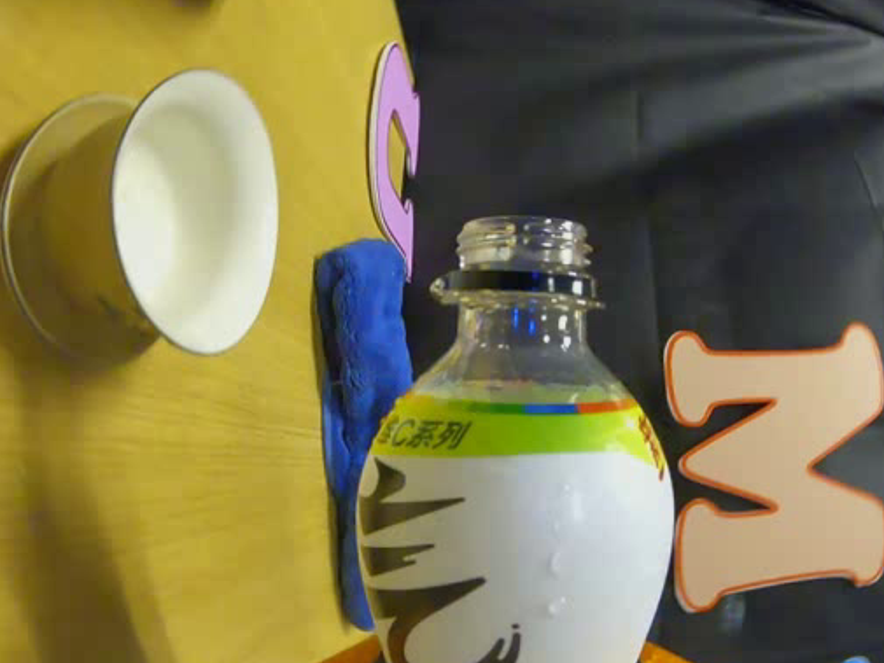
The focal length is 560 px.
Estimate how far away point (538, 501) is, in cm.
8.1
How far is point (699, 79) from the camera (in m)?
0.818
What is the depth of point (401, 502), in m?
0.085
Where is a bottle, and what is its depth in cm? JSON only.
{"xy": [513, 504], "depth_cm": 8.0}
